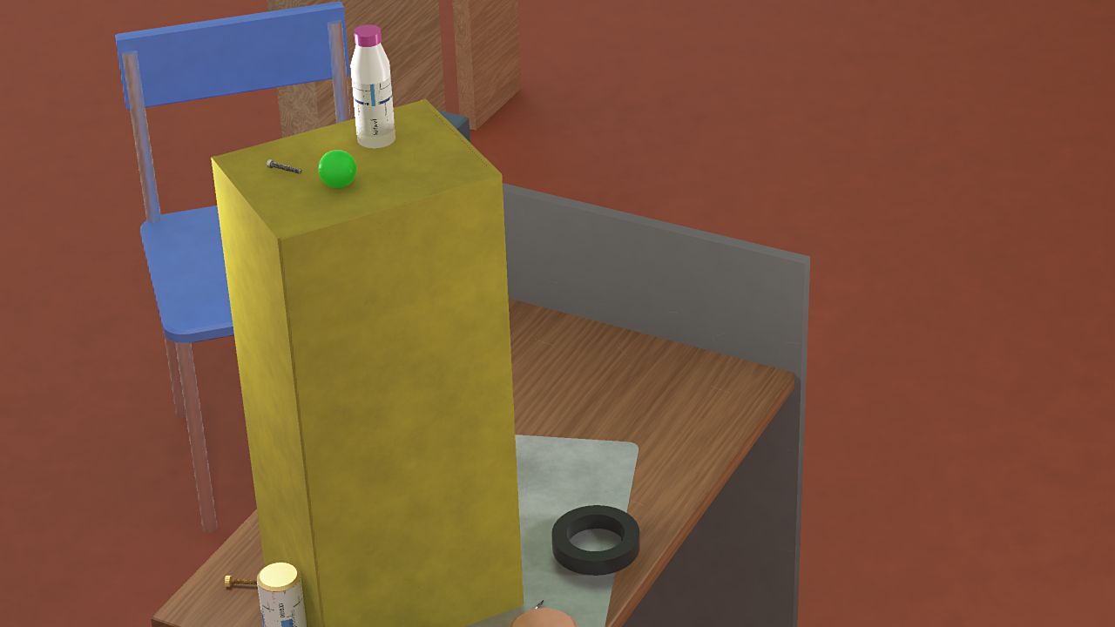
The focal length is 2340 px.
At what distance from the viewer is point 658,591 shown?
12.317 ft

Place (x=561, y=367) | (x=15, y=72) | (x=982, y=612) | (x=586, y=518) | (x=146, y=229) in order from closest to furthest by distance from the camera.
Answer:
(x=586, y=518) → (x=561, y=367) → (x=982, y=612) → (x=146, y=229) → (x=15, y=72)

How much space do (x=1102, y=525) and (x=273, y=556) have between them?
6.375 ft

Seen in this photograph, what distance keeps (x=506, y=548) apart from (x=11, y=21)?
373.3cm

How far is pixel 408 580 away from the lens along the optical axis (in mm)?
2869

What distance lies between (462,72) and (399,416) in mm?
2920

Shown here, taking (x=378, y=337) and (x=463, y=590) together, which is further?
(x=463, y=590)

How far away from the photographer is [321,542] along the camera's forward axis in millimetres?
2773

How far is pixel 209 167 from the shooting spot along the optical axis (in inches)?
218.20

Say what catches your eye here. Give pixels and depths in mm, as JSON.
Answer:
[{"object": "ball", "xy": [337, 169], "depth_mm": 2592}, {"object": "bolt", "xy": [272, 165], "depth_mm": 2657}]

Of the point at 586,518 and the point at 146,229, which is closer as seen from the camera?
the point at 586,518

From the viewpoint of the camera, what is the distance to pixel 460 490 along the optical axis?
2836mm

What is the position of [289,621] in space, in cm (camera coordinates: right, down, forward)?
(-32.6, 37.5, 285.1)

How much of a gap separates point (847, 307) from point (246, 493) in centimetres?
134.7

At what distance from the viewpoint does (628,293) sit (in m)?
3.46

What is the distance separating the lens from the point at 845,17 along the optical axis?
608.5 cm

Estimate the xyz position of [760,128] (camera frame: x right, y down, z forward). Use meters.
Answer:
(0.486, -0.444, 5.617)

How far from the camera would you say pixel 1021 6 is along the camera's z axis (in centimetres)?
610.8
